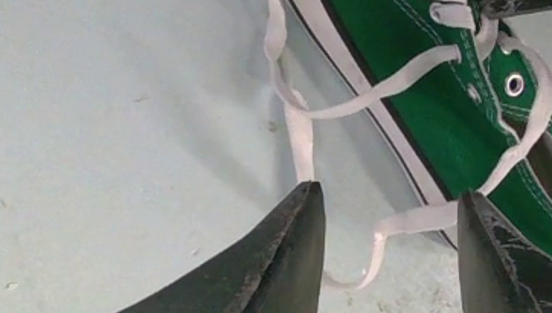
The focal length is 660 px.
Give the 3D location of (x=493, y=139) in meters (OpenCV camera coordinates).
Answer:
(0.090, -0.007, 0.262)

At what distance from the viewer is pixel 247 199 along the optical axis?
0.283m

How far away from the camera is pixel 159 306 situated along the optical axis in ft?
0.289

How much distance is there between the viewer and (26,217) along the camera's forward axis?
255mm

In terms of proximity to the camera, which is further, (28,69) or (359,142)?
(359,142)

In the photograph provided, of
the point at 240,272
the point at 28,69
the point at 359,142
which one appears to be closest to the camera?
the point at 240,272

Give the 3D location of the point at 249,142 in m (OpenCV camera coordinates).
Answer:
(-0.010, -0.006, 0.280)

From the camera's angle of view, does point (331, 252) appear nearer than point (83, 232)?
No

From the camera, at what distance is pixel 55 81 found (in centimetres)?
25.1

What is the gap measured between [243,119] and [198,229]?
48mm

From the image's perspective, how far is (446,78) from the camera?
25.5 cm

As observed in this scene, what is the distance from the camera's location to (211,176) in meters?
0.276

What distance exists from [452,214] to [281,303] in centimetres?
21.1

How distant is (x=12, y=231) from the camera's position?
254 mm

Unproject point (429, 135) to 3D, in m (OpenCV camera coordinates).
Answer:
(0.065, -0.009, 0.271)

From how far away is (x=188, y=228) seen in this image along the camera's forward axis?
0.276 m

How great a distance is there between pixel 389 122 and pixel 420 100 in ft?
0.067

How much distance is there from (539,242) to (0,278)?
0.701ft

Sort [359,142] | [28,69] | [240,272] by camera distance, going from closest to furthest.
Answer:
[240,272] → [28,69] → [359,142]

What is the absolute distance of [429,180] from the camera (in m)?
0.288

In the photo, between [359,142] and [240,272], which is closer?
[240,272]

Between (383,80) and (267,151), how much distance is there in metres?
0.058

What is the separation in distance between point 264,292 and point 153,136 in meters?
0.183
